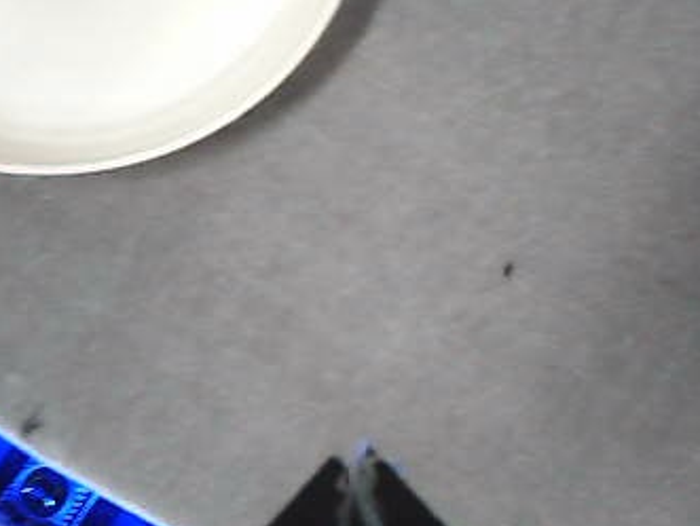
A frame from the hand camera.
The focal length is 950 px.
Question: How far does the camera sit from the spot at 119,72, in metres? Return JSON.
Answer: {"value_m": 0.323}

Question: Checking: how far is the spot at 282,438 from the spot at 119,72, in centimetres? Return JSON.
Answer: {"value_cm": 13.3}

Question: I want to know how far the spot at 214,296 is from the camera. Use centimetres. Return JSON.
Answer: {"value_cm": 31.6}

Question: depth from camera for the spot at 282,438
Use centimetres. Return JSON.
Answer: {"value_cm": 31.0}

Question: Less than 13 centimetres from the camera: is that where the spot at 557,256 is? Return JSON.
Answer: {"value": false}

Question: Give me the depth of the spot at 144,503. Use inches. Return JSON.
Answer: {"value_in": 12.0}

